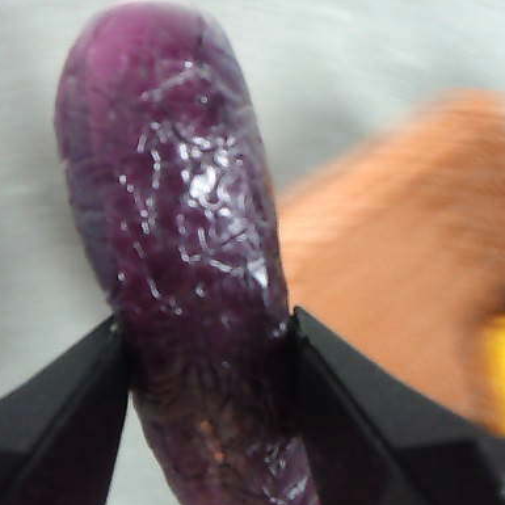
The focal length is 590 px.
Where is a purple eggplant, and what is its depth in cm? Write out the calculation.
Position in the image: (161, 146)
Endpoints: (103, 286), (279, 249)
Size in pixels = sqrt((279 - 103)^2 + (286 - 249)^2) = 180 px
Physical size ≈ 3.4 cm
Depth = focal length * physical size / size in pixels = 590 * 3.4 / 180 = 11.1 cm
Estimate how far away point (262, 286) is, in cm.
11.0
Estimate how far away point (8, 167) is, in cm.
41.0
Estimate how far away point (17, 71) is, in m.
0.443
